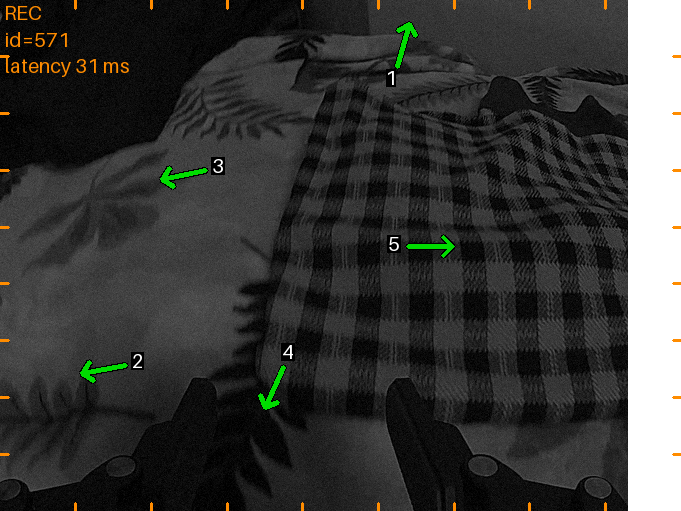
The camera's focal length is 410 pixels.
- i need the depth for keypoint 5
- 7.7 inches
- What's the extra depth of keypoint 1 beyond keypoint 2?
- 11.8 inches
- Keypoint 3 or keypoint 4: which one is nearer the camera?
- keypoint 4
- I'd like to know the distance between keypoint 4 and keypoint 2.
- 4.0 inches
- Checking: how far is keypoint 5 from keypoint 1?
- 17.0 inches
